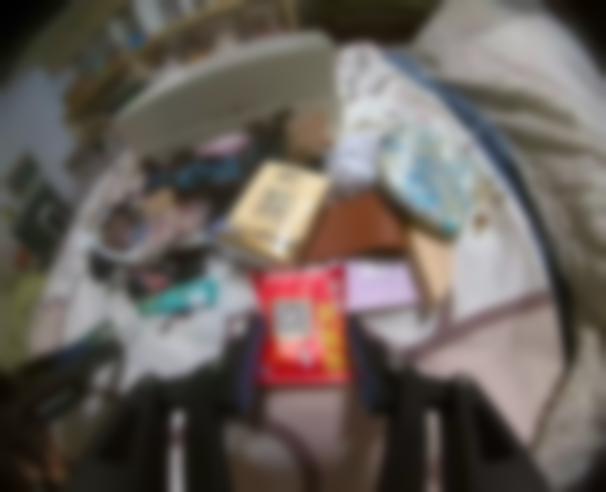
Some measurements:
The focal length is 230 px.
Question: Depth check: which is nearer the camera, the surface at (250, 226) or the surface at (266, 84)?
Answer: the surface at (250, 226)

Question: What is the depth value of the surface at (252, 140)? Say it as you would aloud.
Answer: fifteen centimetres

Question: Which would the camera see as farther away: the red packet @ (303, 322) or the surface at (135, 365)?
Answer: the surface at (135, 365)

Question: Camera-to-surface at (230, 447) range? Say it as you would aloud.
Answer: ten centimetres

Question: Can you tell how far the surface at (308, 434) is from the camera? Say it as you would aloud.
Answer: eleven centimetres

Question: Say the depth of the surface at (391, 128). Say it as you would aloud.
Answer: seventeen centimetres

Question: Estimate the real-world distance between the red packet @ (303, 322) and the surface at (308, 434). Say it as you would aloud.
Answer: seven centimetres

